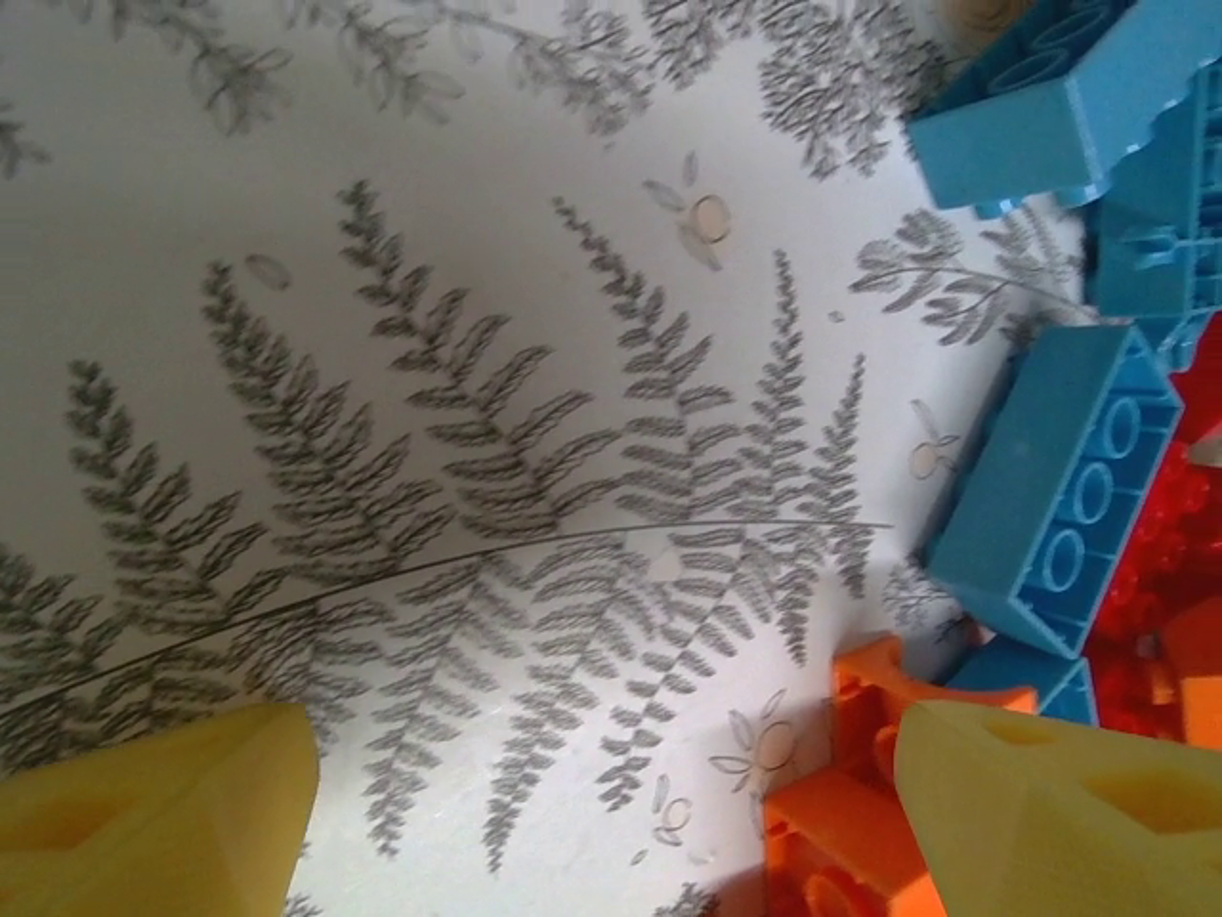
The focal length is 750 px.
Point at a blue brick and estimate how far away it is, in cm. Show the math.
Pixel: (1028, 545)
Edges: (992, 627), (1123, 328)
Size in the image = √((1123 - 992)² + (627 - 328)²) = 326 px
True size ≈ 6.7 cm
Distance from the camera = focal length × true size / size in the image = 750 × 6.7 / 326 = 15.4 cm
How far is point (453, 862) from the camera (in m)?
0.113
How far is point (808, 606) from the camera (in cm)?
14.6
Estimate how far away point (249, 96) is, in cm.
8.6
